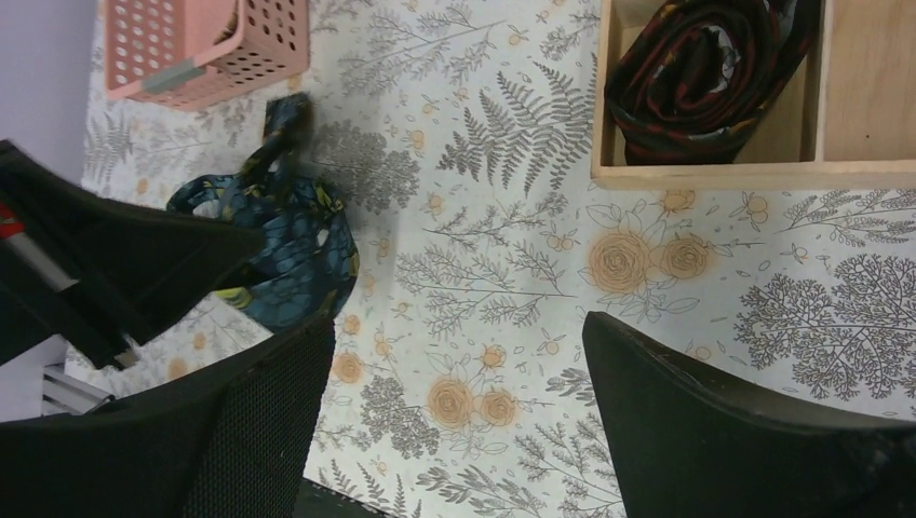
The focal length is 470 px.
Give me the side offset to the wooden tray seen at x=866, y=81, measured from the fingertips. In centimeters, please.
22.6 centimeters to the right
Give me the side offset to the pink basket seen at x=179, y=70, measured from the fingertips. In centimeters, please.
25.2 centimeters to the left
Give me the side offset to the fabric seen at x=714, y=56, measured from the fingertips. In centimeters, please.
12.8 centimeters to the right
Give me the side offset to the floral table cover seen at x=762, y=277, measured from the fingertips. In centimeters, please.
18.3 centimeters to the right
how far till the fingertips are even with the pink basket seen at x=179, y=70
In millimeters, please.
316 millimeters
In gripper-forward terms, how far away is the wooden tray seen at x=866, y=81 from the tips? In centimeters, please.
16.2 centimeters
